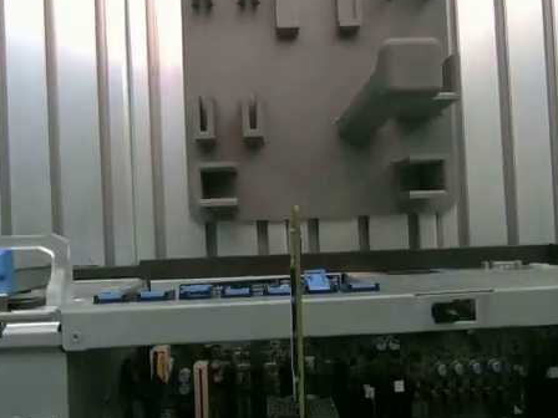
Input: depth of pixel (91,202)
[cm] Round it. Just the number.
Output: 38
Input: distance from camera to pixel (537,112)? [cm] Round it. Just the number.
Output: 40
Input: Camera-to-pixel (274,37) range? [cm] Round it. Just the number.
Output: 39
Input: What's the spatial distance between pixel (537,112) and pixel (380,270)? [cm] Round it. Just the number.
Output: 18
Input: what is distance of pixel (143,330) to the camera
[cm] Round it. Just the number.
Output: 21
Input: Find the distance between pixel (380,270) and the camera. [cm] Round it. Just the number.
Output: 37
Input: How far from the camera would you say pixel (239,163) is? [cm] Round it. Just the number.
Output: 38
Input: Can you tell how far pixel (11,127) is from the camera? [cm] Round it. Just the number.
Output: 38
